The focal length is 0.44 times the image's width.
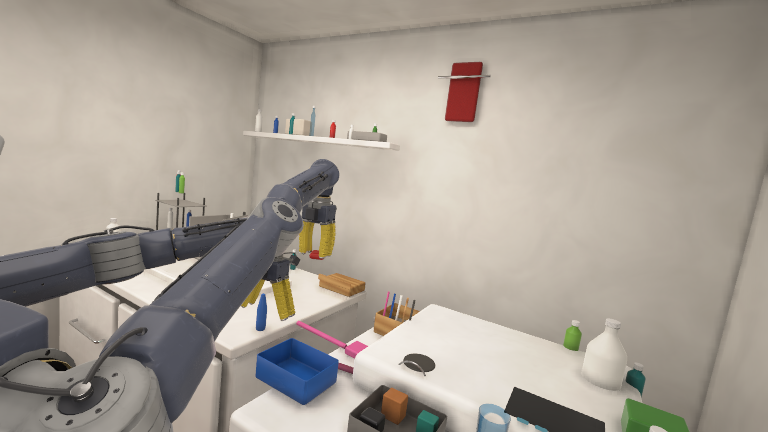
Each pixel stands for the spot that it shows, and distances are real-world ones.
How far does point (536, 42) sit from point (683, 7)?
661mm

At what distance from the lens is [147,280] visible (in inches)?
71.28

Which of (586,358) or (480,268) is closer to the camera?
(586,358)

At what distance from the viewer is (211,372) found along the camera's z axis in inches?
52.52

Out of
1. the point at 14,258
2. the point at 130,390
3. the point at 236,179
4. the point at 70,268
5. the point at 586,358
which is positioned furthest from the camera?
the point at 236,179

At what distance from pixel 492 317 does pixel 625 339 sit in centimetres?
70.6

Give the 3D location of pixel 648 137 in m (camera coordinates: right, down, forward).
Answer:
(1.357, -0.403, 1.815)

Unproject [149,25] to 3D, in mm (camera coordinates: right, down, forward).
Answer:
(-1595, -1296, 2407)

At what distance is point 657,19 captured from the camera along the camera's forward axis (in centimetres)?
177.3

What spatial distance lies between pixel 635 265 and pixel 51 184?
3.36m

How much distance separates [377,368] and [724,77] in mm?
2046

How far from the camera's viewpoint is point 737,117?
1644 mm

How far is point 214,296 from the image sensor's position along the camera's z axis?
0.49m

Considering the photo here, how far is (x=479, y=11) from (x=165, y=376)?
2.33 metres

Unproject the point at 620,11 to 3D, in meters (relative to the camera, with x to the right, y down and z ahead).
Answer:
(1.234, -1.067, 1.847)

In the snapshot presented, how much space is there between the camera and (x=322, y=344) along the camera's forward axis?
5.895 feet

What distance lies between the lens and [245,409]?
1.00 metres

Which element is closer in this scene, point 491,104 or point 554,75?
point 554,75

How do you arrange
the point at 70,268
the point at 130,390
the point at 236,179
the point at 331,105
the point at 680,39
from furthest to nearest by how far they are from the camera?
the point at 236,179, the point at 331,105, the point at 680,39, the point at 70,268, the point at 130,390

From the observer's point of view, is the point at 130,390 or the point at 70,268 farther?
the point at 70,268

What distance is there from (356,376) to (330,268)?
179.6 centimetres

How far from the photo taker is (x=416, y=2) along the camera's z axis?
2068 millimetres

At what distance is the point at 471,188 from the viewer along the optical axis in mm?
2294
